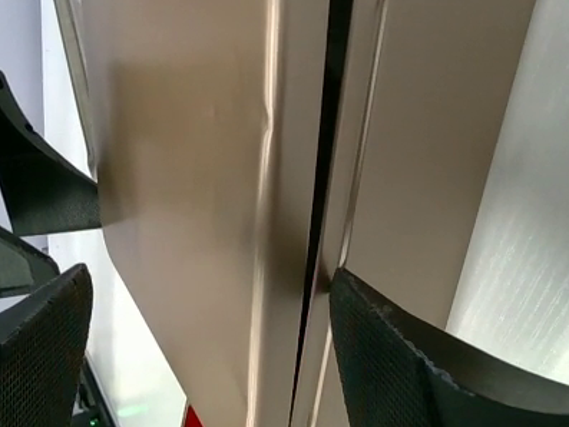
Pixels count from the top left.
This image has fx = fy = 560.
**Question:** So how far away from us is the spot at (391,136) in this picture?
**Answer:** 14.1 centimeters

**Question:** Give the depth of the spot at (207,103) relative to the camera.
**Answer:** 14.6 centimeters

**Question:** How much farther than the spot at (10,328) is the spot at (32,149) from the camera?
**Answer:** 21.3 centimeters

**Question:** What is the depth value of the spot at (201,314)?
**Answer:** 18.1 centimeters

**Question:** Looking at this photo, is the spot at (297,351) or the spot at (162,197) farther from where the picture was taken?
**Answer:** The spot at (162,197)

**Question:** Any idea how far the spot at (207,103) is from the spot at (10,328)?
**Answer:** 7.7 centimeters

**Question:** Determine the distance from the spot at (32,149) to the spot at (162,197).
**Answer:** 15.3 centimeters

